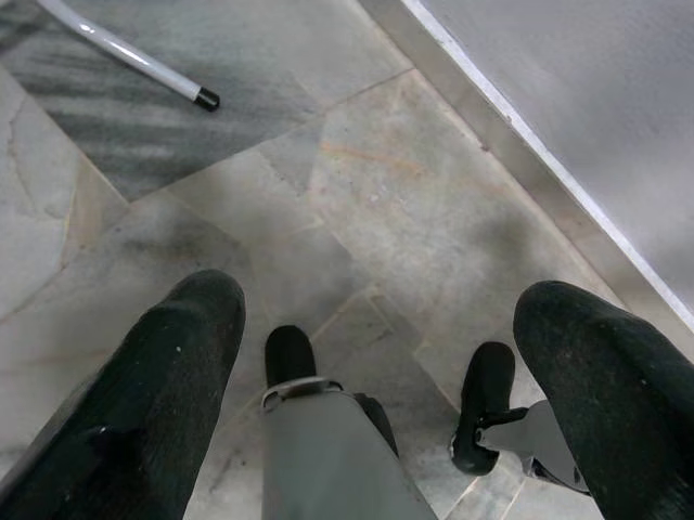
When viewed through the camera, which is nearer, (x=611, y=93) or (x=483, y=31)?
(x=611, y=93)

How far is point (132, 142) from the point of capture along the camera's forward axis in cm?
65.7

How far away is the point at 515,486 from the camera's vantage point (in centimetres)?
68.4

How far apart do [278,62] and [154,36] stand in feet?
0.634

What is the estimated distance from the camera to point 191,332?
0.231 ft

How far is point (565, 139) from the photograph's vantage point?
2.008ft

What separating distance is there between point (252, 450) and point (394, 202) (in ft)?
1.398

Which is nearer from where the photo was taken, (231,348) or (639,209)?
(231,348)

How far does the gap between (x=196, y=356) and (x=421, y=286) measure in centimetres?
63.2

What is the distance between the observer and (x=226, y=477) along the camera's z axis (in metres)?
0.619

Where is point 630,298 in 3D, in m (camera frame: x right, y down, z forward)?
(0.457, 0.064, 0.716)

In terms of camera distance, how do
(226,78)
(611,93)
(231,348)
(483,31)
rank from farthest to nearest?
(226,78)
(483,31)
(611,93)
(231,348)

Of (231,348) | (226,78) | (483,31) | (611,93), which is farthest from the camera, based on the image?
(226,78)

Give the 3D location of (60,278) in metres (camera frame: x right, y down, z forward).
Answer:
(-0.413, 0.028, 0.624)

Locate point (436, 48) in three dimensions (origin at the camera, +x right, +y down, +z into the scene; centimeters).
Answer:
(13.0, -31.9, 66.4)

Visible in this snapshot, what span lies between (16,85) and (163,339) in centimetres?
78.5

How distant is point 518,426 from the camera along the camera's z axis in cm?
53.1

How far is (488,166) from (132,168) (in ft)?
1.824

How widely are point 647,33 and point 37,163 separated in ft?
2.570

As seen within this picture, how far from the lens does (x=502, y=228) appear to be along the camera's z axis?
0.717m

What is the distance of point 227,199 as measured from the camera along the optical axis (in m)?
0.668

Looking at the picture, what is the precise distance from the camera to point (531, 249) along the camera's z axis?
2.360 feet
